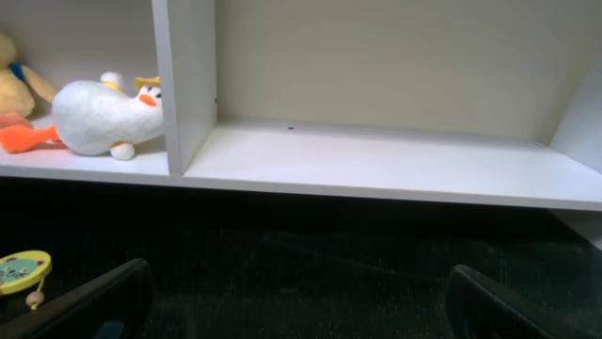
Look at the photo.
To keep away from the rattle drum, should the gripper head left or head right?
right

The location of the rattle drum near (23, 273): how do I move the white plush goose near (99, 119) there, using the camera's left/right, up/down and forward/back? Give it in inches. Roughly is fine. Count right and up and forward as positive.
-2, -6, -1

